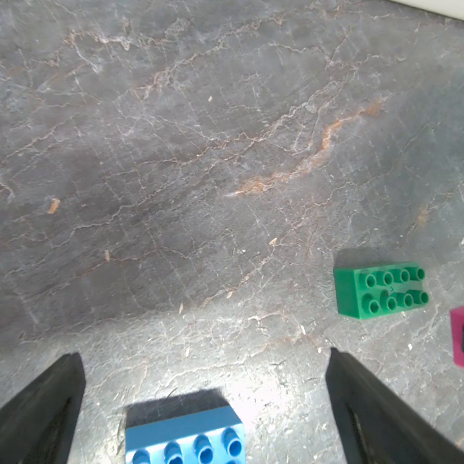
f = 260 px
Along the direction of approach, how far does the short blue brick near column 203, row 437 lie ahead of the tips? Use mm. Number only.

13

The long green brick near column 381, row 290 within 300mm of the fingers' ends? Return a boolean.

true

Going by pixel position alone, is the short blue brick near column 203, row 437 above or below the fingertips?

below

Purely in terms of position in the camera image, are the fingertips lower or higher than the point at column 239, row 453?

higher

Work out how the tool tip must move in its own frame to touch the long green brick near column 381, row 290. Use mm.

right: 127; down: 33; forward: 82

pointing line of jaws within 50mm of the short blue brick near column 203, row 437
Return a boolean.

false

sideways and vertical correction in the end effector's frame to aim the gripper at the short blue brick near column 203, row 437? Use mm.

right: 1; down: 68

